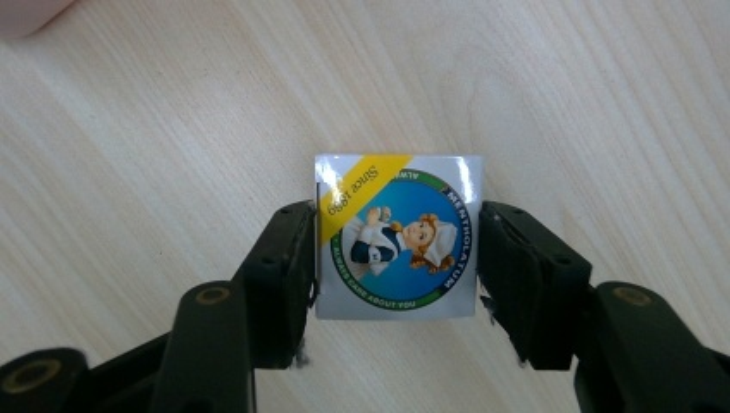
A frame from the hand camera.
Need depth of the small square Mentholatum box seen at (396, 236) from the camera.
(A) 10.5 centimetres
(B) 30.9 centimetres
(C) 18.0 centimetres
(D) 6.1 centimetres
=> A
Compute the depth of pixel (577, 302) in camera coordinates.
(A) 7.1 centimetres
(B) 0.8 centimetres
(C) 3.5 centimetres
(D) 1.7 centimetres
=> A
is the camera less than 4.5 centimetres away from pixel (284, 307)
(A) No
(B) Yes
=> A
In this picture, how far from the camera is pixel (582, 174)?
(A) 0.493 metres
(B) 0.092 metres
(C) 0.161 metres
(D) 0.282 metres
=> C
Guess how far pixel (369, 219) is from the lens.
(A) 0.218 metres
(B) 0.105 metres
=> B
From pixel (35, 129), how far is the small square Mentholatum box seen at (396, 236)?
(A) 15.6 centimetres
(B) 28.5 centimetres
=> A
